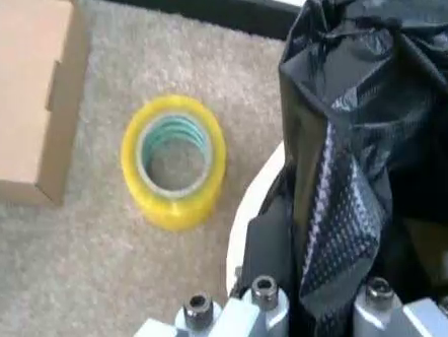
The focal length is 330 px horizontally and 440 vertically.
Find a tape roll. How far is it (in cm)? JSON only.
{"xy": [168, 118], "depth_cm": 40.3}
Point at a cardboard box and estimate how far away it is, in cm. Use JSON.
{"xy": [19, 44], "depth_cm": 37.7}
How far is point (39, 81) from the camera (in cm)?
37.0
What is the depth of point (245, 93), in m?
0.468
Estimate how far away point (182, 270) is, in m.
0.387
